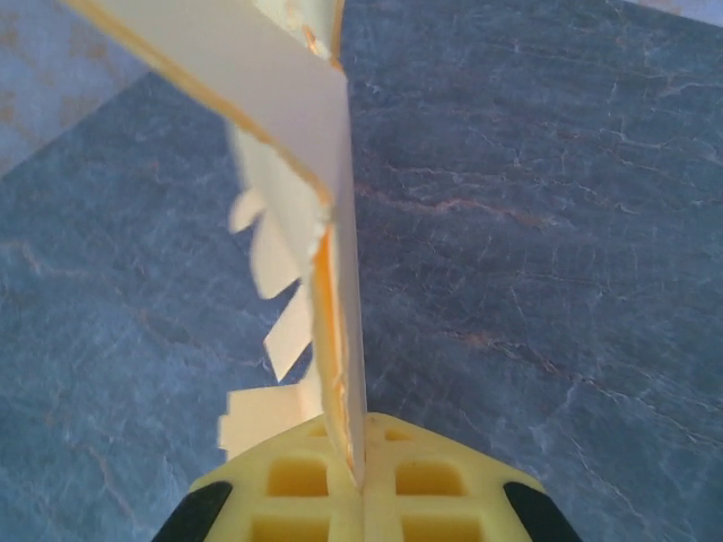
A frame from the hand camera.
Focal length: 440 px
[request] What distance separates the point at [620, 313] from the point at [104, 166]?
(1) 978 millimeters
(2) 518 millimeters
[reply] 2
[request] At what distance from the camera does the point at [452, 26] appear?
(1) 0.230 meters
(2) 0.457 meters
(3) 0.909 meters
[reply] 2
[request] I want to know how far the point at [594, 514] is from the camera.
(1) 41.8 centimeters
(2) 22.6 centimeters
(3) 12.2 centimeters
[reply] 2
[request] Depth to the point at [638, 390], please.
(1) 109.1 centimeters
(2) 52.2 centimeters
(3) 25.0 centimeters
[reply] 3
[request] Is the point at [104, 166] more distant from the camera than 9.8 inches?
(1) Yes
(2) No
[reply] 1
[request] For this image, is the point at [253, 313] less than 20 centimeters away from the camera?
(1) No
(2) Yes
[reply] 1
